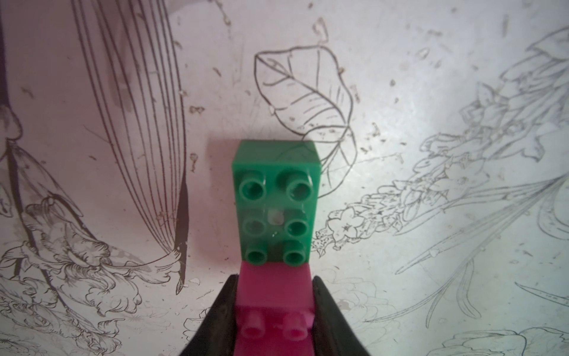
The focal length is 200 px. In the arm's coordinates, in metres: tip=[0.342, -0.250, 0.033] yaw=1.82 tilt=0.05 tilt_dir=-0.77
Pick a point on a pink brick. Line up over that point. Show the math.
Pink brick: at (276, 287)
Going straight down, the gripper lands at: (275, 287)
Offset right in the image ≈ 0.001 m
Offset up in the image ≈ 0.008 m
Image right, in the arm's axes = (cos(yaw), sin(yaw)) = (cos(1.82), sin(1.82)) = (-0.247, 0.969)
Image up, in the arm's axes = (-sin(yaw), cos(yaw)) = (-0.969, -0.247)
Move = offset right * image right + offset up * image up = 0.001 * (-0.247, 0.969) + 0.008 * (-0.969, -0.247) = (-0.008, -0.001) m
New position = tip + move = (0.342, -0.250) + (-0.008, -0.001) = (0.334, -0.251) m
Distance to move = sqrt((-0.008)^2 + (-0.001)^2) = 0.008 m
Lined up to begin with (within 0.02 m)? 0.008 < 0.02, so yes
